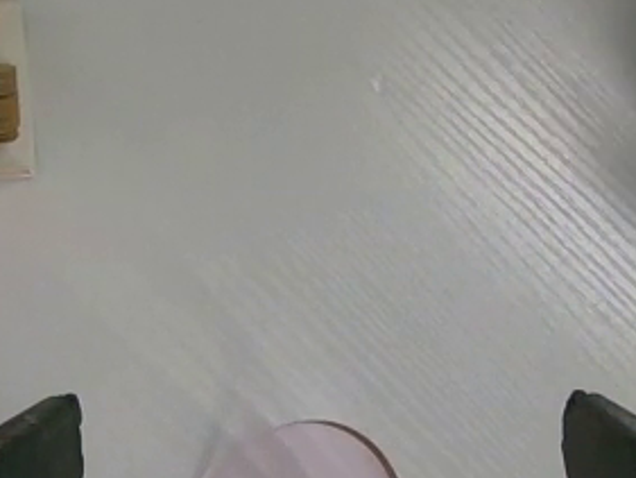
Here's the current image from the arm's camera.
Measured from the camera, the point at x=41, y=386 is 280 mm away.
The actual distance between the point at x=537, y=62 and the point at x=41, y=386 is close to 195 mm.
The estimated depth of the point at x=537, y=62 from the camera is 302 mm.
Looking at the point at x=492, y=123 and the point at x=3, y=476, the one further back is the point at x=492, y=123.
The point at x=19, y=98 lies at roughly 279 mm from the camera.
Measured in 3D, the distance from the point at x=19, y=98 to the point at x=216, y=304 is 88 mm.
